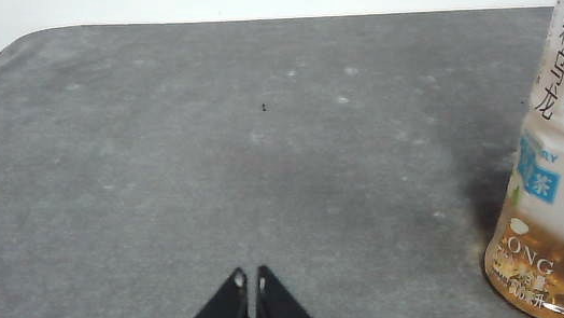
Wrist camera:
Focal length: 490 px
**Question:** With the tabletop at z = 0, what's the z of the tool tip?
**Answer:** 11.9cm

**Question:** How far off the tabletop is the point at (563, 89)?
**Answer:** 12.1cm

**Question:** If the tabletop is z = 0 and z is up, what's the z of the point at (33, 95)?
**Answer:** 0.0cm

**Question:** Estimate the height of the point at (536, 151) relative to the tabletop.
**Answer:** 9.1cm

